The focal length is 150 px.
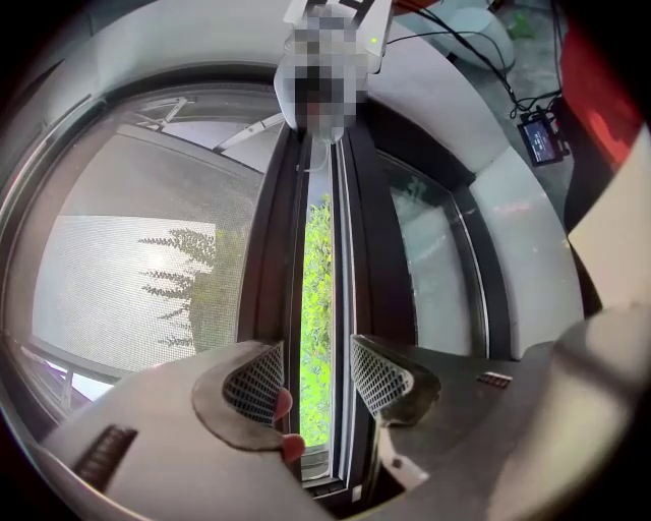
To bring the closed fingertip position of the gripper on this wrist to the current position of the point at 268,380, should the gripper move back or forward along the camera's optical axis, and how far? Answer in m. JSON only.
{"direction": "back", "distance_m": 0.041}

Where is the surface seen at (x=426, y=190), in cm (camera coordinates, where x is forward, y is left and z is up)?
(58.3, -45.6, 31.2)

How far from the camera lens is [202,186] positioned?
0.380m

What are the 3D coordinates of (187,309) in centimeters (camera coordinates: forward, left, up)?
(29.4, 33.3, -12.0)

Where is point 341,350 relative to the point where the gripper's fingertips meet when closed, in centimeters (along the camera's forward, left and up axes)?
(2.0, -0.7, -3.0)

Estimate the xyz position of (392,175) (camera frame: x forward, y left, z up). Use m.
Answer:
(0.523, -0.259, 0.327)

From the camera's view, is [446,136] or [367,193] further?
[446,136]

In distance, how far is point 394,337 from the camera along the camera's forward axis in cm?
14.4

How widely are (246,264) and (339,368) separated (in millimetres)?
121

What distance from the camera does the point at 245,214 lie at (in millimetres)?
454

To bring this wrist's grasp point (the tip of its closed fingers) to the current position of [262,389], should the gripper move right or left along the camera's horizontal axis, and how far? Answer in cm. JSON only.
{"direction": "left", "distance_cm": 4.0}

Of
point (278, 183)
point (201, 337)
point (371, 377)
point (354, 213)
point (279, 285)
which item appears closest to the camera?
point (371, 377)

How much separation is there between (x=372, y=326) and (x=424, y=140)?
1.969 ft

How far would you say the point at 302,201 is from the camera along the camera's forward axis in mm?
137

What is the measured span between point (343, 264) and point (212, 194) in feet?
1.606

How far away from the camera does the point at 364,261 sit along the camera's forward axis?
0.146m

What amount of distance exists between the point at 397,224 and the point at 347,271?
0.380ft

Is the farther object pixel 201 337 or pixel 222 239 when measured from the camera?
pixel 222 239

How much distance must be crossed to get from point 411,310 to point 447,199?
0.754 meters

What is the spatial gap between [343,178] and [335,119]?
75mm

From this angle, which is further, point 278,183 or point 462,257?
point 462,257

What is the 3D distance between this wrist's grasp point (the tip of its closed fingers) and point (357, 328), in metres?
0.028

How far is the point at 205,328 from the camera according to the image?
30.9 centimetres

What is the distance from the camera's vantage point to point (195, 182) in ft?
1.201

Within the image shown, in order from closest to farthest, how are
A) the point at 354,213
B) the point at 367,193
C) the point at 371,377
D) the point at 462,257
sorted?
1. the point at 371,377
2. the point at 354,213
3. the point at 367,193
4. the point at 462,257

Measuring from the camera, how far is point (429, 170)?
0.490m

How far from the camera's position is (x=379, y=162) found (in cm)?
25.2
